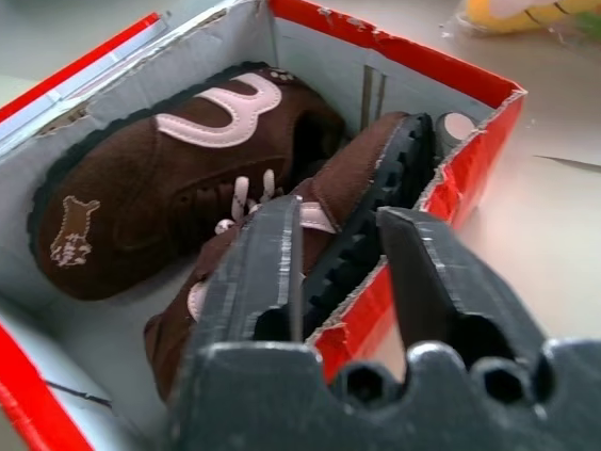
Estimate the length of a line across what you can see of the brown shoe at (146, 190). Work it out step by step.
Physical span ≈ 14.5 cm
Opposite edges: (33, 253), (318, 96)
Span in pixels = √((318 - 33)² + (253 - 96)²) = 325 px
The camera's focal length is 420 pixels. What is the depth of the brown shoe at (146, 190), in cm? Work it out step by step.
Depth = focal length × physical span / span in pixels = 420 × 14.5 / 325 = 18.7 cm
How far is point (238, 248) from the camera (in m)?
0.073
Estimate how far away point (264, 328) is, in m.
0.061
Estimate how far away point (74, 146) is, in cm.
17.2
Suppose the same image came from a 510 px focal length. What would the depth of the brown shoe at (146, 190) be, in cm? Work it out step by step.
Depth = focal length × physical span / span in pixels = 510 × 14.5 / 325 = 22.8 cm
